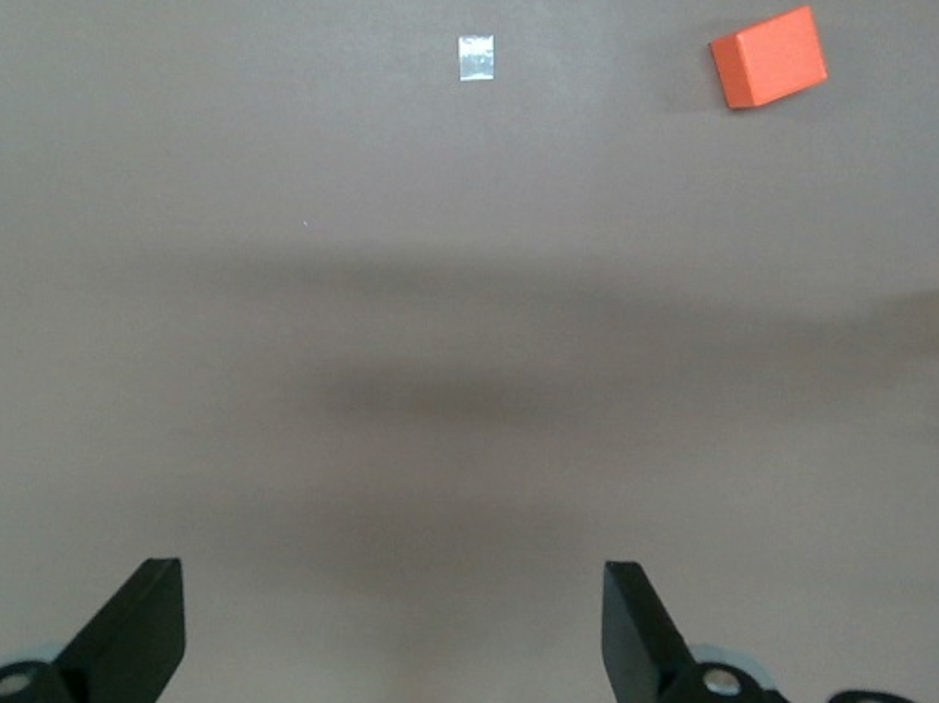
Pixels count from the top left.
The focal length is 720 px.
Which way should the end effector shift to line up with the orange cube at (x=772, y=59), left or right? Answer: Right.
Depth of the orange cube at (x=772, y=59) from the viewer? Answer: ~0.455 meters.
